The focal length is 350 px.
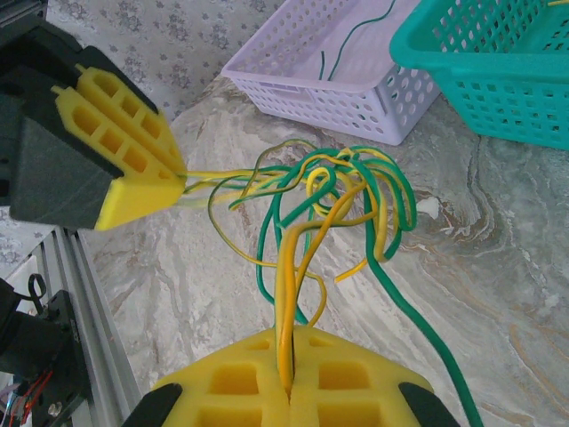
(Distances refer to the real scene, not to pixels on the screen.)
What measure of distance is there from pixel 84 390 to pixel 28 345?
84mm

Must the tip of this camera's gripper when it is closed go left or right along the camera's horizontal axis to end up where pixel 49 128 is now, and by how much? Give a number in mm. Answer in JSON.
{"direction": "left", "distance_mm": 82}

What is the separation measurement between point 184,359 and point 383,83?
297 millimetres

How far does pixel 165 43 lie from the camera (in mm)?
646

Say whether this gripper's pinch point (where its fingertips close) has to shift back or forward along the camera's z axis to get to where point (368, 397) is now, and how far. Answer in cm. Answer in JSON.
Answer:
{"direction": "back", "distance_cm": 3.4}

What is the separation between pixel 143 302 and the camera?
397 mm

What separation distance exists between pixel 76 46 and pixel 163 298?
294mm

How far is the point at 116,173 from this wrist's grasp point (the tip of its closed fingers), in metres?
0.093

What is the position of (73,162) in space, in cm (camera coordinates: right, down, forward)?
(-7.8, -1.9, 12.7)

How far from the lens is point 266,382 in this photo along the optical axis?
0.213 feet

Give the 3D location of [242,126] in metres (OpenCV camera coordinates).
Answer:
(-0.063, -0.127, 0.507)

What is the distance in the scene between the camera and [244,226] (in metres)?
0.382

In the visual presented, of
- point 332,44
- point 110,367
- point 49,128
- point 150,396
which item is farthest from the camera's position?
point 332,44

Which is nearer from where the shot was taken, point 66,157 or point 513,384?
point 66,157

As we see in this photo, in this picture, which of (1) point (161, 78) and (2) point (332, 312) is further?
(1) point (161, 78)

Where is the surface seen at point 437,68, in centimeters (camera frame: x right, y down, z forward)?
(9.4, -9.0, 21.2)

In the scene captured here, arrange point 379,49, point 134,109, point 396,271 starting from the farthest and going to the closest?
1. point 379,49
2. point 396,271
3. point 134,109

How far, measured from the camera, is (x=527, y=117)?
229mm

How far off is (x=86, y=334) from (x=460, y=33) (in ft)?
1.642

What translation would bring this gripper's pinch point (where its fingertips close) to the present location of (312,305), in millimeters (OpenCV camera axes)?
(21, 40, 191)

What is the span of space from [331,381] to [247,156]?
404 mm

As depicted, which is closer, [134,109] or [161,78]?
[134,109]

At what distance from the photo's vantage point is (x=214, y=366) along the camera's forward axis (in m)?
0.071

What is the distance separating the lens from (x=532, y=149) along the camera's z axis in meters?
0.261

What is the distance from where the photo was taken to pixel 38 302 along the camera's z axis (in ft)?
1.560

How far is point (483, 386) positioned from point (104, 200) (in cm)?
22.2

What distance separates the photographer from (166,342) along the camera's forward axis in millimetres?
344
